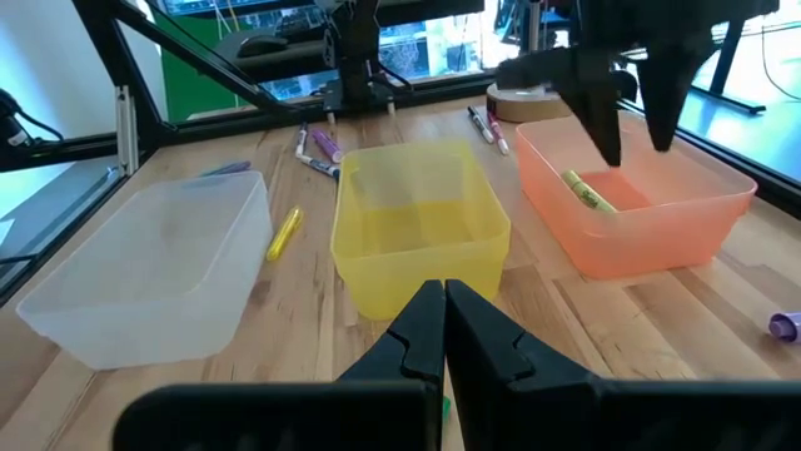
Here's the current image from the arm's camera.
Prompt: If the translucent orange bin at (677, 214) were pushed directly away from the centre of the photo, which way would it move in the image, left or right?
Response: Right

Prompt: Is it true that the translucent orange bin at (677, 214) is anywhere but the right half of the image?
Response: No

